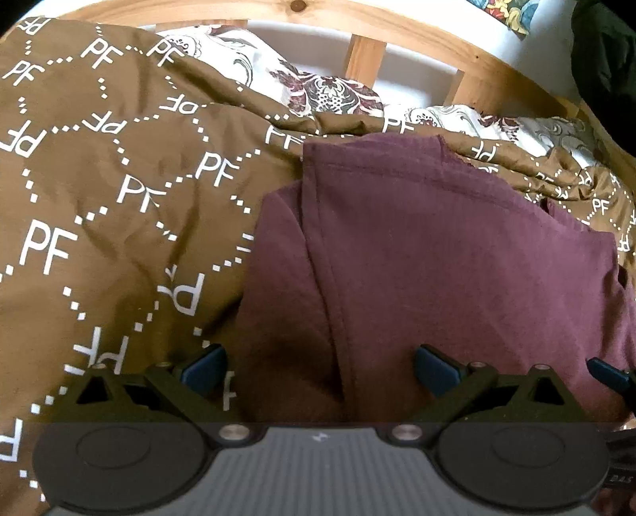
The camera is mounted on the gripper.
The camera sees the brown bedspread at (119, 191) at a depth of 14.5 cm.
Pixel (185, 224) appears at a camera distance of 16.6 cm.
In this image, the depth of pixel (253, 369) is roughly 14.1 cm.
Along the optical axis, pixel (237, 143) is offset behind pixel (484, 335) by 4.4 cm.
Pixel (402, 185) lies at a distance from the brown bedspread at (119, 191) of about 19.3 cm.
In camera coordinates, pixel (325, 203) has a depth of 19.2 cm.
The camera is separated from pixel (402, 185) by 20.4 cm.
